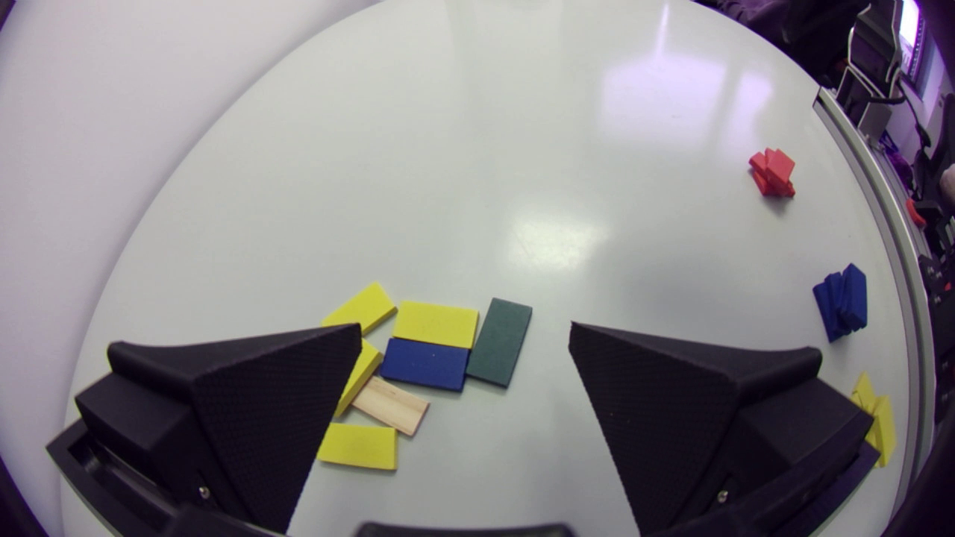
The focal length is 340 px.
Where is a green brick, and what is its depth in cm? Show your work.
Location: (495, 351)
Opposite edges: (479, 334), (520, 348)
Size in the image = sqrt((520 - 479)^2 + (348 - 334)^2) = 43 px
Physical size: about 2.1 cm
Distance from the camera = focal length * physical size / size in the image = 340 * 2.1 / 43 = 16.6 cm
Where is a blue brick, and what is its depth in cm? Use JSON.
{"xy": [426, 364], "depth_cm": 15.6}
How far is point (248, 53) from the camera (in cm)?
45.6
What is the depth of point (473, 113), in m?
0.274
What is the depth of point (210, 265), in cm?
22.7
